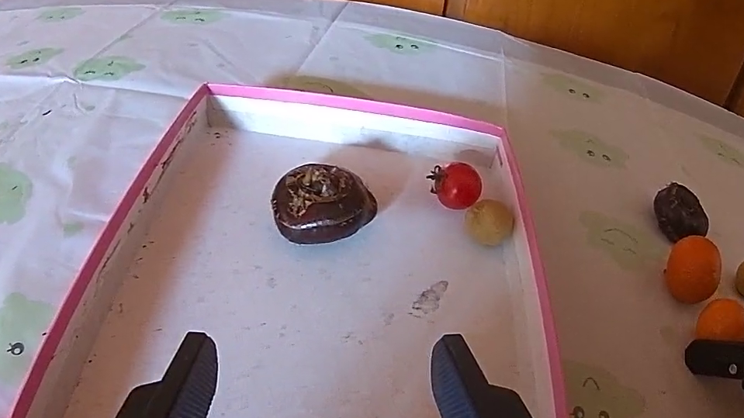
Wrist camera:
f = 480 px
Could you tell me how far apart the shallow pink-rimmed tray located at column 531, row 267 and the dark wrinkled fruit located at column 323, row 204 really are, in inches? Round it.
approximately 4 inches
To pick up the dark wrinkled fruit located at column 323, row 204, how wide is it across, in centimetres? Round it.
approximately 5 centimetres
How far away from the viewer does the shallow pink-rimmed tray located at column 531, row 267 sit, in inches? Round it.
approximately 8 inches
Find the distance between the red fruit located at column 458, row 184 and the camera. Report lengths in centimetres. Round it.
approximately 24 centimetres
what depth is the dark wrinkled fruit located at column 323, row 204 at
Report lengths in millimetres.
approximately 216 millimetres
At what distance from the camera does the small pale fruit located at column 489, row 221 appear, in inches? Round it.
approximately 9 inches
